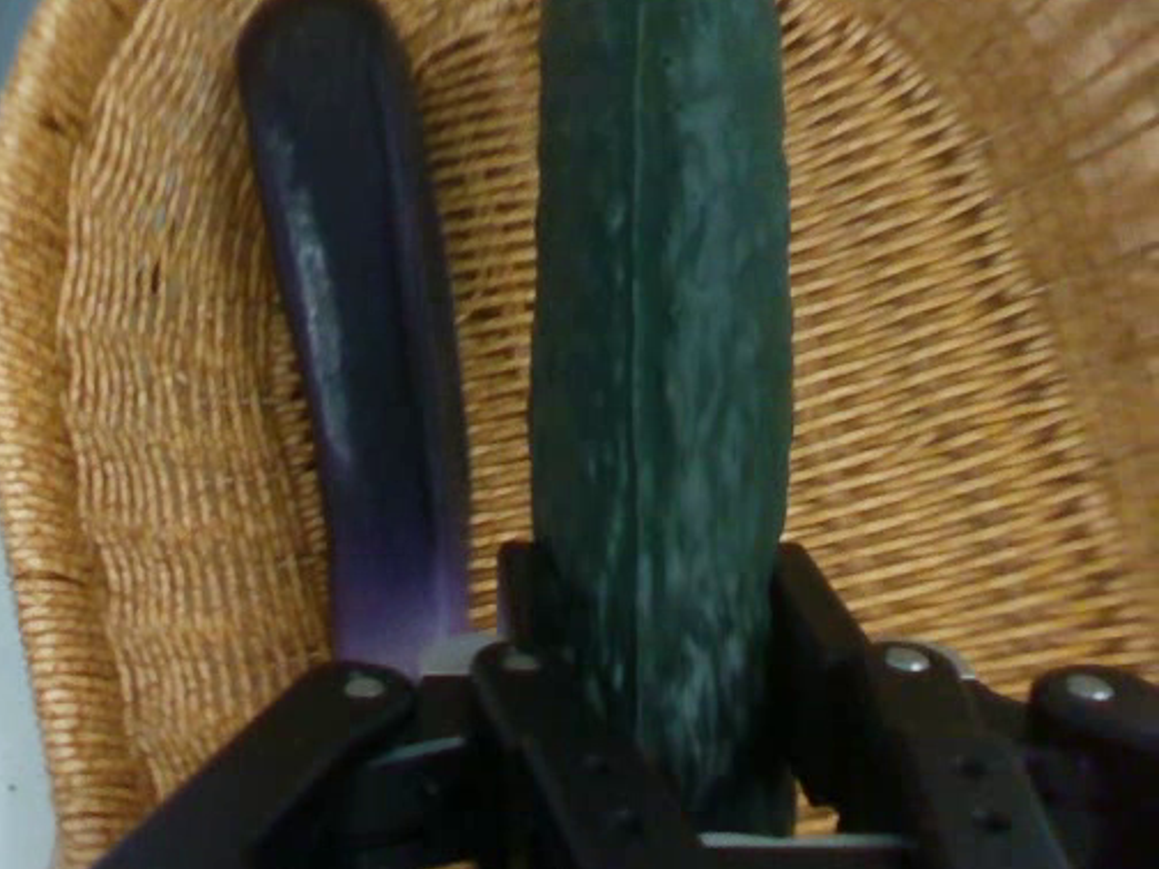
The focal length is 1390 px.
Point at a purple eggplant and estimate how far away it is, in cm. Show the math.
Pixel: (369, 394)
Edges: (295, 337), (449, 310)
Apparent span = √((449 - 295)² + (337 - 310)²) = 156 px
Physical span ≈ 3.5 cm
Distance = focal length · physical span / apparent span = 1390 · 3.5 / 156 = 31.2 cm
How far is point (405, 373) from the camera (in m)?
0.297
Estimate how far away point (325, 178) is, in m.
0.302
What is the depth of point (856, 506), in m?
0.307
